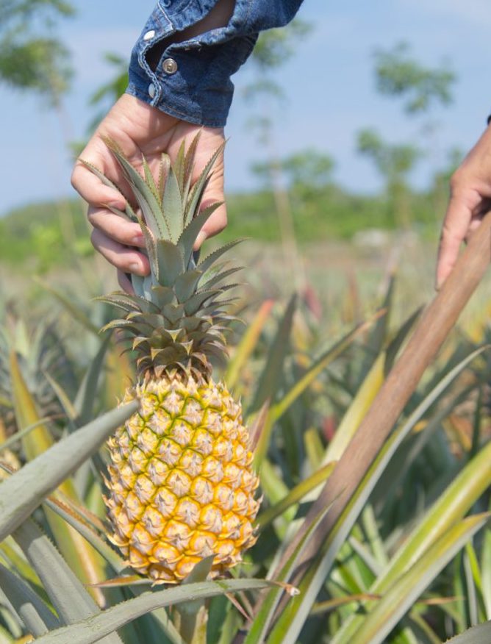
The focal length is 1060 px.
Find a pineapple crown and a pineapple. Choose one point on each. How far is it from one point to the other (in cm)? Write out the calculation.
Pineapple crown: pixel (176, 273), depth ≈ 75.2 cm
Pineapple: pixel (178, 394), depth ≈ 74.6 cm
Difference in the image plane ≈ 8.6 cm
Depth difference = 75.2 - 74.6 = 0.6 cm
Distance = sqrt(difference in the image plane^2 + depth difference^2) = sqrt(8.6^2 + 0.6^2) = 8.6 cm
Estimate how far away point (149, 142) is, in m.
0.887
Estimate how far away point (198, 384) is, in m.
0.754
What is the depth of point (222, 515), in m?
0.751
